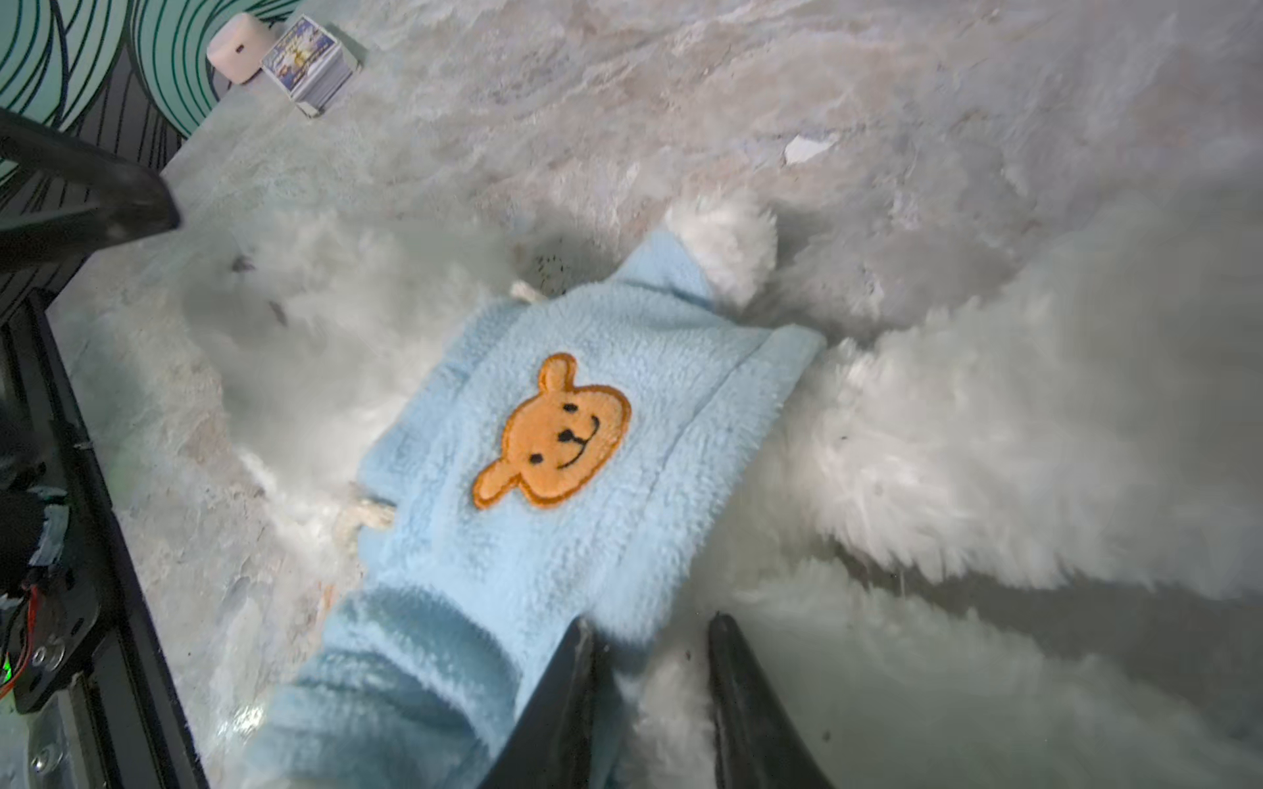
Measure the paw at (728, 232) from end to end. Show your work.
Real size: about 3.5 cm
Opposite edges: (704, 197), (763, 285)
Size in pixels = sqrt((763 - 704)^2 + (285 - 197)^2) = 106 px
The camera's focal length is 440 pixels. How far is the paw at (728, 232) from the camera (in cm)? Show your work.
Distance from the camera = focal length * real size / size in pixels = 440 * 3.5 / 106 = 14.5 cm
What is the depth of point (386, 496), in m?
0.118
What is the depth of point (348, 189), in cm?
32.2
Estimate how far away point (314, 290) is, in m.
0.129
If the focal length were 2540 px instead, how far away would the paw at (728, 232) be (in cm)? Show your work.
Distance from the camera = focal length * real size / size in pixels = 2540 * 3.5 / 106 = 83.9 cm
